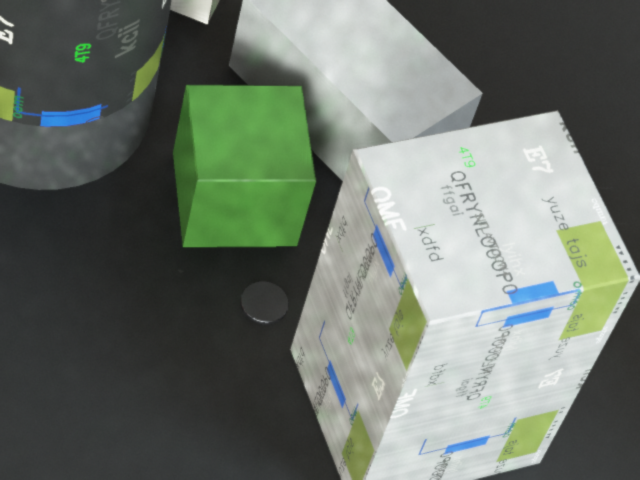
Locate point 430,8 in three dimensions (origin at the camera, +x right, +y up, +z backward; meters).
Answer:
(0.046, 0.097, -0.886)

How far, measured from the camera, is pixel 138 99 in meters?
0.786

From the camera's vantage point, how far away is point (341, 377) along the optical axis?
73.2 cm

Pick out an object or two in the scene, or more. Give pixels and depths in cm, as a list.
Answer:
- cube (243, 166): 76.9 cm
- coin (264, 302): 78.8 cm

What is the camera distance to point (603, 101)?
2.866ft

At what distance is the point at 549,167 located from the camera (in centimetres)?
68.6

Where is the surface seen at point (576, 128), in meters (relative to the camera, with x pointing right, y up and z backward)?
(0.105, 0.045, -0.863)

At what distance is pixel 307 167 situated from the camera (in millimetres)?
774

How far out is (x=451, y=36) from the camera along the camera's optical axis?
0.879 metres

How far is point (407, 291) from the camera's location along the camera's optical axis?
65.6 cm

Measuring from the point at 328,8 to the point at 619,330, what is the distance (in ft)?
0.547

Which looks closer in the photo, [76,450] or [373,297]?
[373,297]

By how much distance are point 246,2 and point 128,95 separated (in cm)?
7.0

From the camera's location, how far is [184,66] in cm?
84.6

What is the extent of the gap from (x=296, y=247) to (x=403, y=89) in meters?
0.072

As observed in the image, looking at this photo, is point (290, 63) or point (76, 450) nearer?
point (76, 450)

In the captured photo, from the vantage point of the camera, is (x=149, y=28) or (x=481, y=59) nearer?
(x=149, y=28)

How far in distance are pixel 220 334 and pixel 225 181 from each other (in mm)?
58
